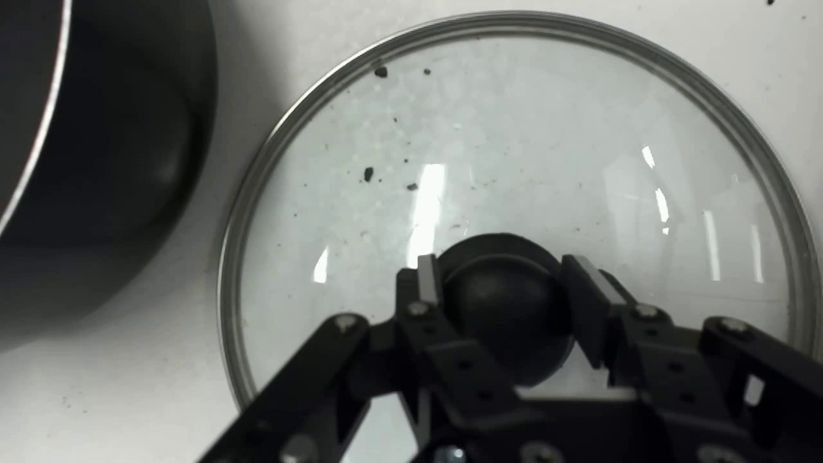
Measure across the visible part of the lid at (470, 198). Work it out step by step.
Actual size: about 24.0 cm
Edge pixels: (230, 221), (782, 170)
Size in the image = sqrt((782 - 230)^2 + (221 - 170)^2) = 554 px
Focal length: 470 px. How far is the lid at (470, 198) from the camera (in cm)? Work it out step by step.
Distance from the camera = focal length * actual size / size in the image = 470 * 24.0 / 554 = 20.4 cm
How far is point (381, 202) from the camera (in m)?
0.218
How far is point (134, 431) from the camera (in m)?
0.240
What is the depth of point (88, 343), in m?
0.243
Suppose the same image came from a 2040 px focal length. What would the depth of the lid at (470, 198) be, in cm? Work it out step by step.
Distance from the camera = focal length * actual size / size in the image = 2040 * 24.0 / 554 = 88.4 cm
